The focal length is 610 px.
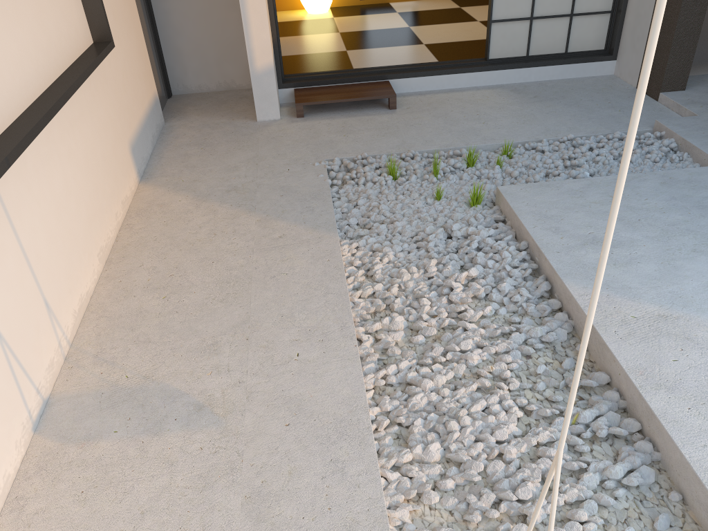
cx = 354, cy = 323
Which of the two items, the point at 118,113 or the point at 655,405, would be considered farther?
the point at 118,113

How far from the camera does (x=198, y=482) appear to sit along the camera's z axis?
1.77 metres

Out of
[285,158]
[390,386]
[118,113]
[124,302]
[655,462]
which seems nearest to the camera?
[655,462]

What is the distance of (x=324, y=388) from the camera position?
206 cm

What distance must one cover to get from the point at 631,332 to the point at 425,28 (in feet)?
14.8

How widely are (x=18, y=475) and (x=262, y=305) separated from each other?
41.0 inches

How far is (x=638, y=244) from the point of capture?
2574mm

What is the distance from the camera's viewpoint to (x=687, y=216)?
2.74 m

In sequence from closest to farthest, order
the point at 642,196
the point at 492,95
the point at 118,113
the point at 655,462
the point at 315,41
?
the point at 655,462, the point at 642,196, the point at 118,113, the point at 492,95, the point at 315,41

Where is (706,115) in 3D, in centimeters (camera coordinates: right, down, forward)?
(215, -127, 372)

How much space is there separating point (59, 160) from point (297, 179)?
1338 millimetres

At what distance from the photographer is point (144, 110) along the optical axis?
149 inches

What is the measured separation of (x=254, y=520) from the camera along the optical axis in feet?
5.44

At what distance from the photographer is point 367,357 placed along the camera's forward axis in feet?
7.26

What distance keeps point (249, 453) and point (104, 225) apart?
1.56 m

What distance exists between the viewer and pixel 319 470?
1783 mm

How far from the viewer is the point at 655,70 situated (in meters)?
4.12

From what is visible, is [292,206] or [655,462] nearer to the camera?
[655,462]

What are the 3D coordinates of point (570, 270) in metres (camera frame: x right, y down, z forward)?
(0.87, -0.21, 2.44)

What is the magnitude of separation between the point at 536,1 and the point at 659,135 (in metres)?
1.51

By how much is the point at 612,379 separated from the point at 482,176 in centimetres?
165

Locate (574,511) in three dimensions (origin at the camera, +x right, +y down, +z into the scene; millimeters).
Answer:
(595, 508, 1643)

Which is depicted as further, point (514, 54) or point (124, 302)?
point (514, 54)
